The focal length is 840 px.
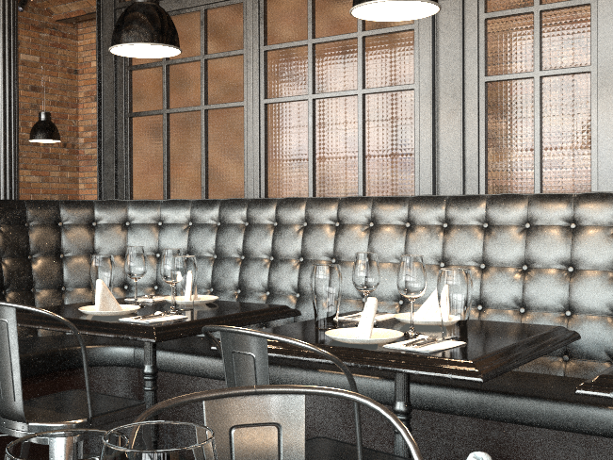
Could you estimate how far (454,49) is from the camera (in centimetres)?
413

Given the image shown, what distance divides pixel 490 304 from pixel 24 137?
24.8 feet

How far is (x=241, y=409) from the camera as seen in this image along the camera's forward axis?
1.36m

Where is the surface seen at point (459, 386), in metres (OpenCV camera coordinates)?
(0.55, 0.56, 3.07)

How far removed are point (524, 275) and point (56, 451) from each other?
2.99 meters

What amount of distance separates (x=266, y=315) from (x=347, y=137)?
5.01ft

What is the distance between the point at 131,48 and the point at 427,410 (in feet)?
6.09

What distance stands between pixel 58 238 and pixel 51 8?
634 cm

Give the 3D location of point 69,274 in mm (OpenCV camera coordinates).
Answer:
(-1265, 239, 4389)

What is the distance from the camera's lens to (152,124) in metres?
5.24

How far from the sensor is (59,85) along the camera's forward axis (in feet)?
33.3

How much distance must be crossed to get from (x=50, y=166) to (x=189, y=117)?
5.51m

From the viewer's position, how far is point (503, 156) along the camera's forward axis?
4.02 m

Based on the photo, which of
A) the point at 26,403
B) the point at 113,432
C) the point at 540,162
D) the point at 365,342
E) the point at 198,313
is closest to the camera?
the point at 113,432

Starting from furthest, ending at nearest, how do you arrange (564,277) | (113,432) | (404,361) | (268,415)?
(564,277)
(404,361)
(268,415)
(113,432)

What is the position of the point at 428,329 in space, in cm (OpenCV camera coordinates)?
(39, 32, 272)

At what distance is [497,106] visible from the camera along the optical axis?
4.03 meters

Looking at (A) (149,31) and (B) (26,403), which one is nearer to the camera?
(B) (26,403)

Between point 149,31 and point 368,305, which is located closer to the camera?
point 368,305

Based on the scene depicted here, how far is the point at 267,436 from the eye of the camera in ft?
4.48

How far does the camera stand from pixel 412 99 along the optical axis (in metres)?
4.26

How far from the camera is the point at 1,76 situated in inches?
187

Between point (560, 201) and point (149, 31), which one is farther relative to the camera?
point (560, 201)
